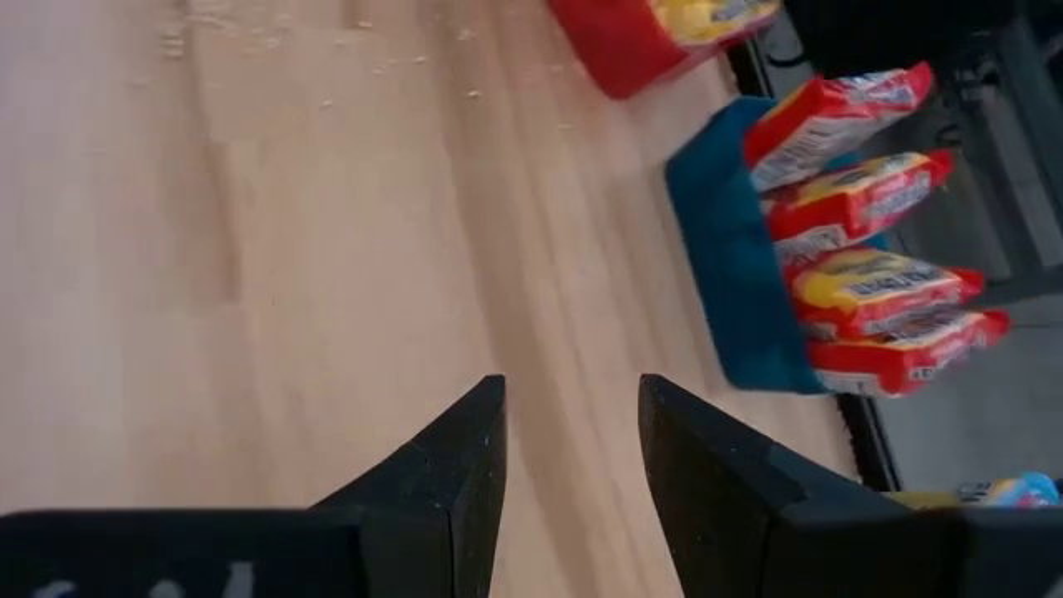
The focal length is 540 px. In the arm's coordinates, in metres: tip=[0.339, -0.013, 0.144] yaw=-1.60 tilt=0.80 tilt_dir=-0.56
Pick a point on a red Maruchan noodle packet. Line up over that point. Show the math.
Red Maruchan noodle packet: pixel (842, 108)
Spot straight below the gripper: (388, 435)
Gap right in the image ~ 0.195 m
Gap up in the image ~ 0.168 m
Image right, in the arm's axes = (cos(yaw), sin(yaw)) = (cos(-1.60), sin(-1.60)) = (-0.029, -1.000)
Image up, in the arm's axes = (-sin(yaw), cos(yaw)) = (1.000, -0.029)
Move = gap right * image right + gap up * image up = 0.195 * (-0.029, -1.000) + 0.168 * (1.000, -0.029) = (0.162, -0.200) m
Target = tip + move = (0.339, -0.013) + (0.162, -0.200) = (0.501, -0.213) m
Distance to move = sqrt(0.162**2 + (-0.200)**2) = 0.257 m
Lined up already (within 0.02 m)? 0.257 >= 0.02, so no
